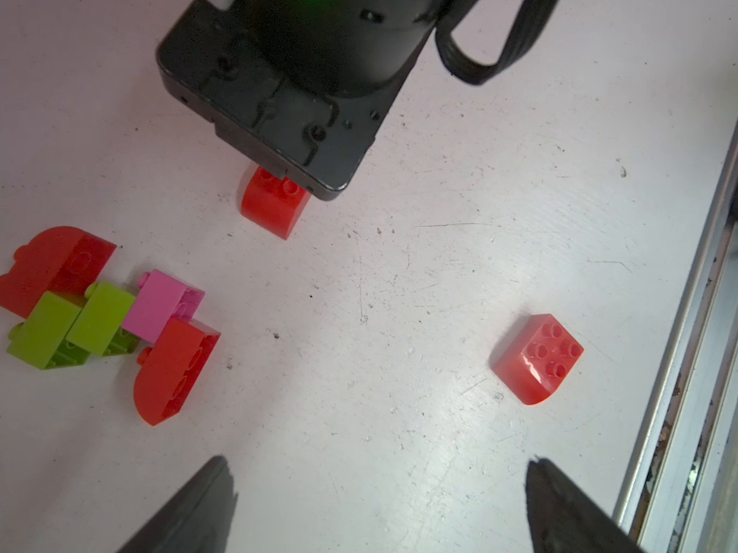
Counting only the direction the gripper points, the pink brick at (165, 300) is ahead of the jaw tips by 9.9 cm.
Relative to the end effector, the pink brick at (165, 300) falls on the left.
